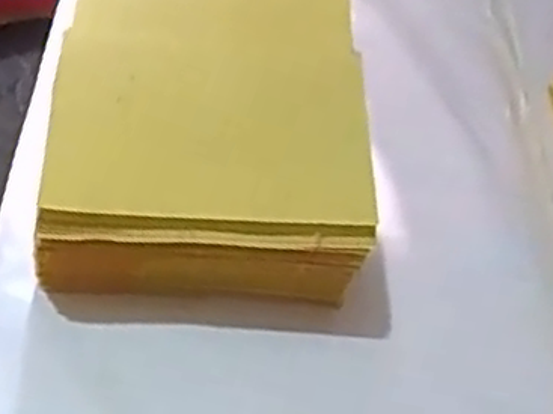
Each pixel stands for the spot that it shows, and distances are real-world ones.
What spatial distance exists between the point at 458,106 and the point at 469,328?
0.581ft

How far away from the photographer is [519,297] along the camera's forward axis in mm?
579

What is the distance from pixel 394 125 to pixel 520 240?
0.336 feet

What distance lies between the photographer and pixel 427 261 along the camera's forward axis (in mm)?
589

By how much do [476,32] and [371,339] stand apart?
0.941ft

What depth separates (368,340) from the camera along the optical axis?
53.8 cm

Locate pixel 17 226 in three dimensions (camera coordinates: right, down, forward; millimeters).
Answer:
(-135, 10, 525)

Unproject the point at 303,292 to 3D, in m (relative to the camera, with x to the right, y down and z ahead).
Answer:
(0.014, 0.044, 0.530)

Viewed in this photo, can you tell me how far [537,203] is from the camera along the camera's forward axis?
2.077 ft

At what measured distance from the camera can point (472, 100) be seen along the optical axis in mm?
678

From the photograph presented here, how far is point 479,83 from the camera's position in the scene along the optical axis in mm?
694

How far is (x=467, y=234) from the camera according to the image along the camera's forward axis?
60.7 cm

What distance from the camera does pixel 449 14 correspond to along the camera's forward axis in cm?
74.2

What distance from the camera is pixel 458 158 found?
0.641 metres

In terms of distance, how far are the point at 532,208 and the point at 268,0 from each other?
206 mm

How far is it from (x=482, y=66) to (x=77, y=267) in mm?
343

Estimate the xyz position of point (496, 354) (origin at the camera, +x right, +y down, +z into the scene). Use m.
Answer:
(0.114, 0.076, 0.546)

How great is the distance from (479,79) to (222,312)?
28.0 cm
